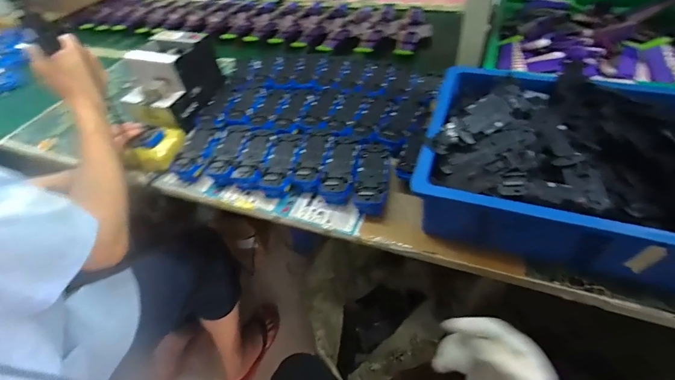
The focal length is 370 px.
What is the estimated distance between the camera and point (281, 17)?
112.0cm

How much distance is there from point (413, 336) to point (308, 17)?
36.07 inches

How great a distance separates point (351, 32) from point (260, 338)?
95.5 centimetres

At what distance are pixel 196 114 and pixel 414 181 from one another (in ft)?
1.665

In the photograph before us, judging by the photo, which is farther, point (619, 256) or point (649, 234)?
point (619, 256)

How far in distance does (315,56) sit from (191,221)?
0.518m

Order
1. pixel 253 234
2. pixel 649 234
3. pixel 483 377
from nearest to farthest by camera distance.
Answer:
pixel 483 377 < pixel 649 234 < pixel 253 234

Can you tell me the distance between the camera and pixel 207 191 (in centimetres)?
66.1

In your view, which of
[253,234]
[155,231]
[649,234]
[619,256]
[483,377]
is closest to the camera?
[483,377]

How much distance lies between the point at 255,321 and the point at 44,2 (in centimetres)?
123.7

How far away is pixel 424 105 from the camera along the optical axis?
73.4 centimetres

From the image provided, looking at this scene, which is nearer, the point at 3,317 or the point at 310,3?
the point at 3,317

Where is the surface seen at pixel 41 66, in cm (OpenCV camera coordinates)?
(-48.7, -20.3, 60.4)

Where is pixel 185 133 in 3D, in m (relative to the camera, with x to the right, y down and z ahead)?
(-0.305, -0.113, 0.737)

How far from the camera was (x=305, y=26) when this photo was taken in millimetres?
1066

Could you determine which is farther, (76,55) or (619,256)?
(76,55)

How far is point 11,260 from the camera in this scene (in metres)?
0.423

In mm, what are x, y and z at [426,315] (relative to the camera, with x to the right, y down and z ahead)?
(174, 245, 714)

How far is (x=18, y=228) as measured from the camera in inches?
16.54

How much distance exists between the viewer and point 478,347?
356 mm

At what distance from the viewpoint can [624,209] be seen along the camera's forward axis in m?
0.519

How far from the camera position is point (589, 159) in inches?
21.43

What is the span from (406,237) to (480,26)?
0.422 m
